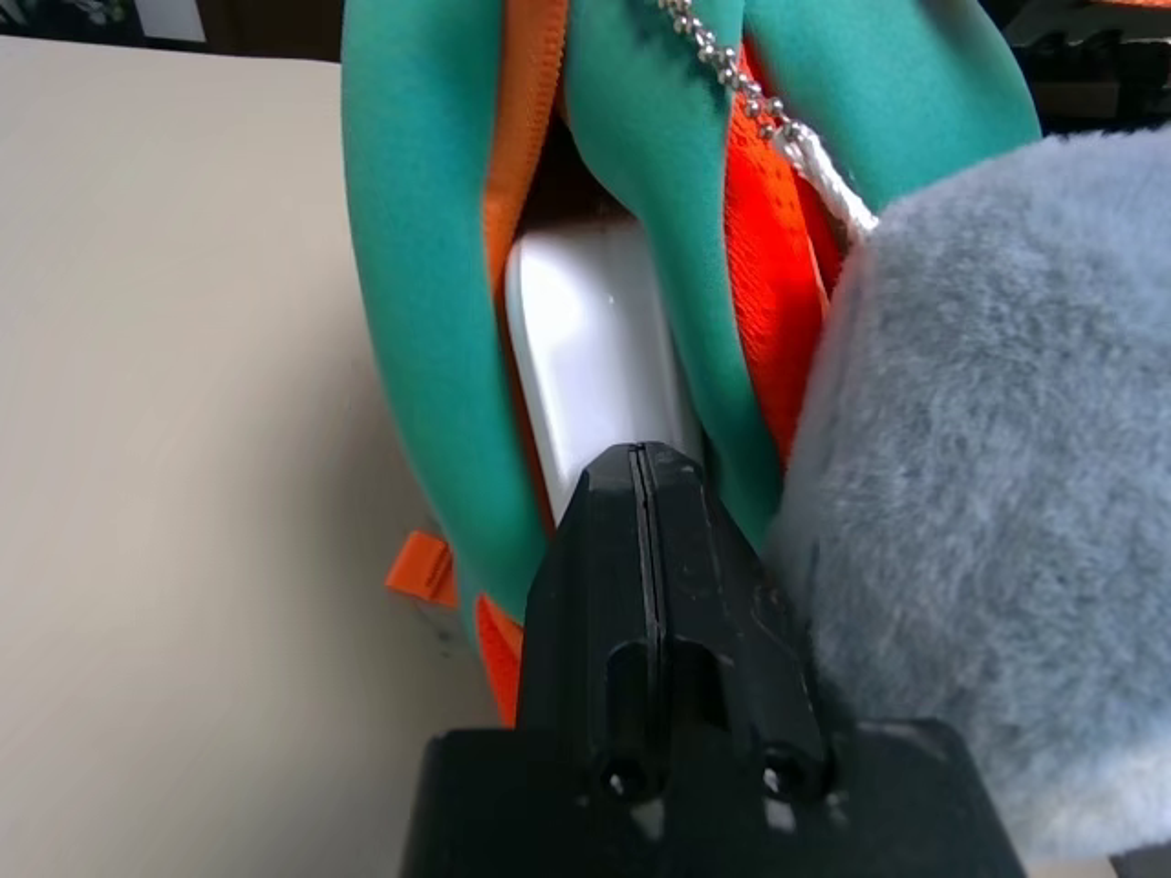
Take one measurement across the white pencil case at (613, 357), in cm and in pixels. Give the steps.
Actual size ≈ 2.3 cm
Opposite edges: (522, 380), (671, 344)
Apparent size = sqrt((671 - 522)^2 + (380 - 344)^2) = 153 px
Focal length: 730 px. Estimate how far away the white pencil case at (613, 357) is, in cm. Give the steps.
Depth = focal length * actual size / apparent size = 730 * 2.3 / 153 = 11.0 cm
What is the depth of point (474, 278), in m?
0.111
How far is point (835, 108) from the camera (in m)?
0.110
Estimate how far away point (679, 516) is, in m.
0.091
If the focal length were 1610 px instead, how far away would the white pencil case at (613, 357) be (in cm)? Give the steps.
Depth = focal length * actual size / apparent size = 1610 * 2.3 / 153 = 24.2 cm
